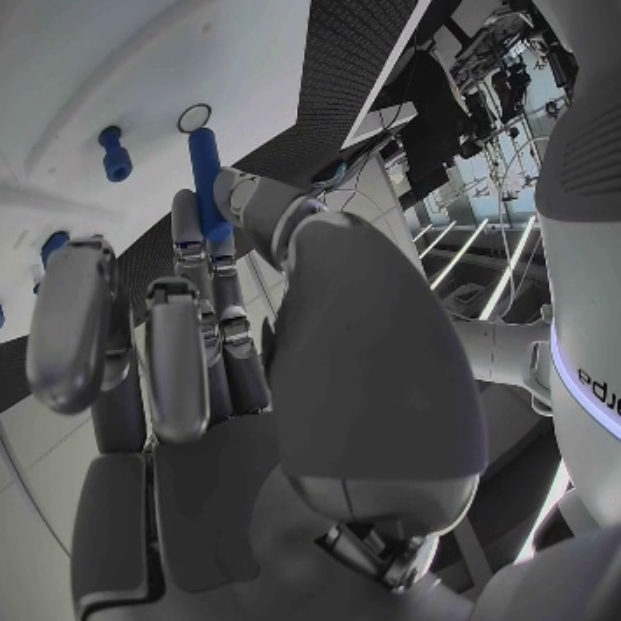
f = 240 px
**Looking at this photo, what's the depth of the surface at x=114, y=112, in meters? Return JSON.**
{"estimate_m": 0.065}

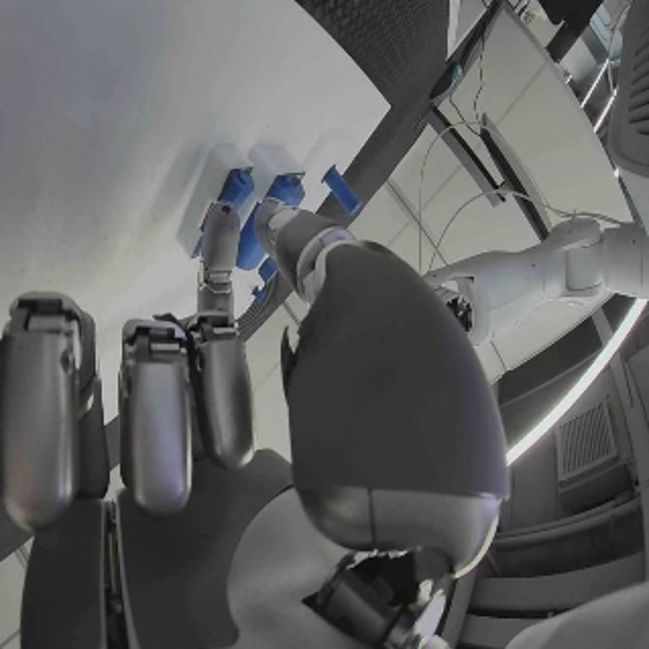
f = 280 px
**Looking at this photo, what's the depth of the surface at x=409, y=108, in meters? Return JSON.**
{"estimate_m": 0.448}

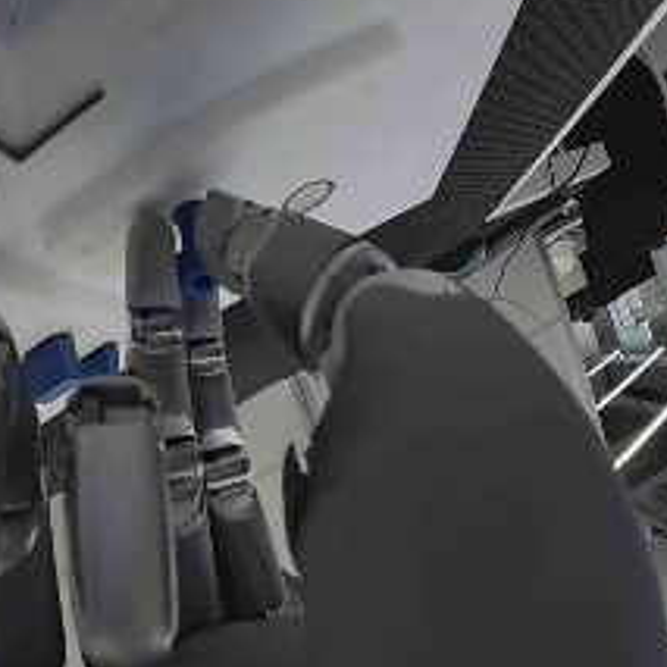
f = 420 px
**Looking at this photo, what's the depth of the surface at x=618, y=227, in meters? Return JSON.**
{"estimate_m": 1.085}

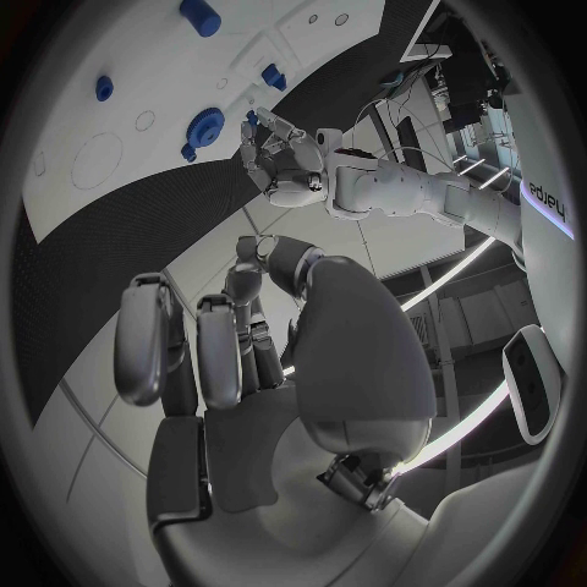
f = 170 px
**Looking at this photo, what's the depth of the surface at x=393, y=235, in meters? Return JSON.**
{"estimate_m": 1.200}

